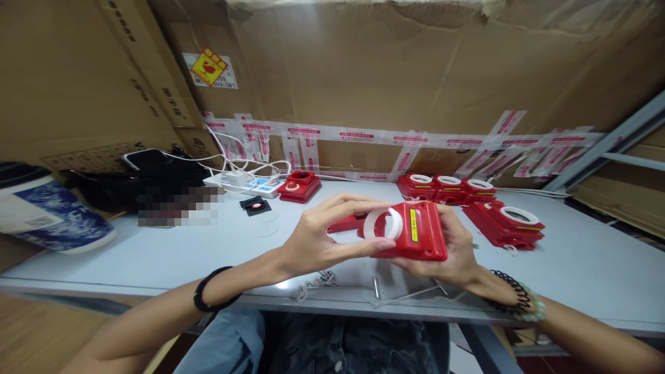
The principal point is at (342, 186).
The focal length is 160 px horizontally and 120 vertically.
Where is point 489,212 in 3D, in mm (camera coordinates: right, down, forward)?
(303, 72, 337)

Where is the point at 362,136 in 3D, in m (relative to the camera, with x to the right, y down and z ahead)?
(0.051, -0.161, 0.404)

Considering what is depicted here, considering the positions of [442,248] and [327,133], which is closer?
[442,248]

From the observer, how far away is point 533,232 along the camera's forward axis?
29.8 cm

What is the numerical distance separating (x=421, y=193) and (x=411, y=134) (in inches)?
7.78

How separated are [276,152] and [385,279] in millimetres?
464

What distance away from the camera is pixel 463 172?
49.0cm

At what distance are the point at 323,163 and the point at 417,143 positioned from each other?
10.28 inches

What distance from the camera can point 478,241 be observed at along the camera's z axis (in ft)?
1.044

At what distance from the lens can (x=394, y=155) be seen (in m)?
0.442

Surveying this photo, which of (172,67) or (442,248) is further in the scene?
(172,67)

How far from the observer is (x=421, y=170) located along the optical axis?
0.503 m

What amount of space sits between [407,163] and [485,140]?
0.186 meters

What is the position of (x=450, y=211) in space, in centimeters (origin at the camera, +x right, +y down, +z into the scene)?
(11.5, 3.6, 17.4)

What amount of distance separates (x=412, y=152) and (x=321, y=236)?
0.389 meters

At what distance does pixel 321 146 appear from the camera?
439 mm

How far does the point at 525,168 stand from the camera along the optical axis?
0.460 meters

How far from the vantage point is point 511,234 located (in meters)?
0.297

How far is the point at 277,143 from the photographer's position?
450 millimetres

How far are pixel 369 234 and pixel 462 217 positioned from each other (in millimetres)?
327
